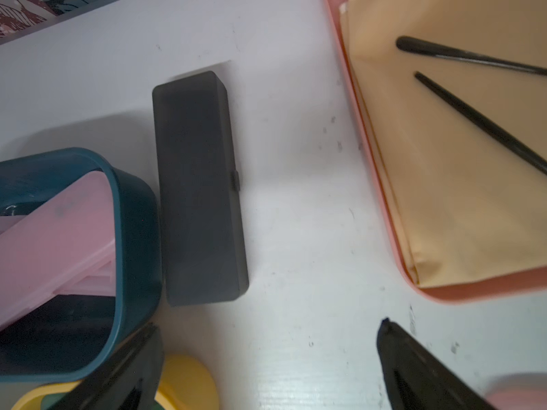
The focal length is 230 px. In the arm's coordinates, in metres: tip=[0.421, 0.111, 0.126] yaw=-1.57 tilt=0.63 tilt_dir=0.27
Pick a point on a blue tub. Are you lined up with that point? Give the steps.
Blue tub: pixel (135, 220)
Going straight down, the gripper lands at: (293, 282)
Error right in the picture ~ -0.121 m
Error up in the picture ~ 0.048 m
Picture right, in the arm's axes = (cos(yaw), sin(yaw)) = (cos(-1.57), sin(-1.57)) = (0.001, -1.000)
Picture up, in the arm's axes = (-sin(yaw), cos(yaw)) = (1.000, 0.001)
Move = error right * picture right + error up * picture up = -0.121 * (0.001, -1.000) + 0.048 * (1.000, 0.001) = (0.048, 0.121) m
New position = tip + move = (0.421, 0.111) + (0.048, 0.121) = (0.469, 0.232) m
Length of the move = sqrt(0.048**2 + 0.121**2) = 0.130 m
Lined up (within 0.02 m)? 0.130 >= 0.02, so no
